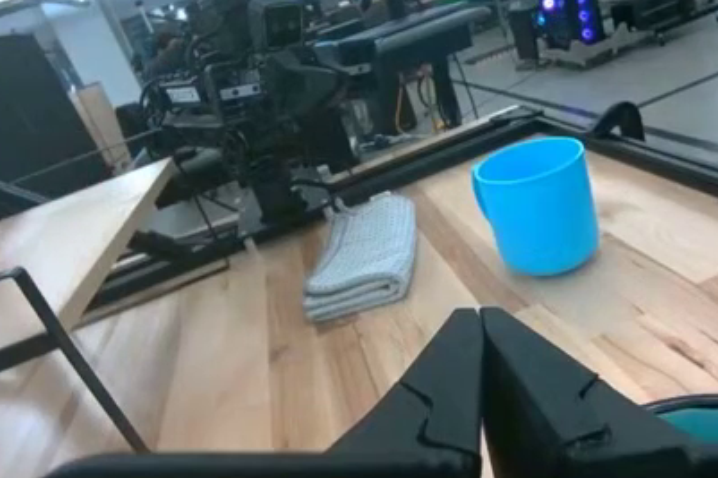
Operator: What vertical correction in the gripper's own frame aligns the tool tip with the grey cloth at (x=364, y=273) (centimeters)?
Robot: Move 15.9 centimeters down.
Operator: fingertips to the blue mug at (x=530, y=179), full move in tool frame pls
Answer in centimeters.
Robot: Go 6.9 centimeters right, 5.8 centimeters down and 30.9 centimeters forward.
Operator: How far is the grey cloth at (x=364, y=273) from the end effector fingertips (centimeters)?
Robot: It's 40.5 centimeters.
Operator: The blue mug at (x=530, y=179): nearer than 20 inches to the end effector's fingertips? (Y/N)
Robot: Y
